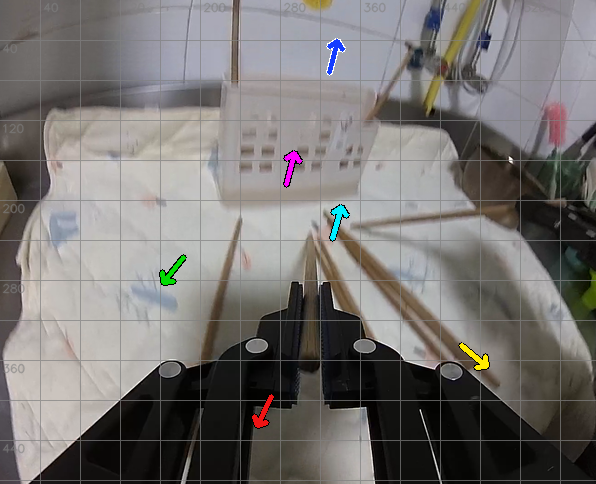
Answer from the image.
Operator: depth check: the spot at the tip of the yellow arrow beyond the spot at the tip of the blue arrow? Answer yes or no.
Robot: no
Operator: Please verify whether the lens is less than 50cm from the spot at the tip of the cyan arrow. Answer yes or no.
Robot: yes
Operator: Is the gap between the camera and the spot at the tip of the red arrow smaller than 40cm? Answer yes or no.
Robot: yes
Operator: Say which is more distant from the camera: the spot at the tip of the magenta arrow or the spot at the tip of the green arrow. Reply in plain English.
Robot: I think the spot at the tip of the magenta arrow.
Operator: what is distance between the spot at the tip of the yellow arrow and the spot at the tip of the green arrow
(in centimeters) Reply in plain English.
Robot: Straight line: 31.8cm.
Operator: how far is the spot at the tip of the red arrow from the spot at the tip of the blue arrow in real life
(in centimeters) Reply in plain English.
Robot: 47.7cm or so.
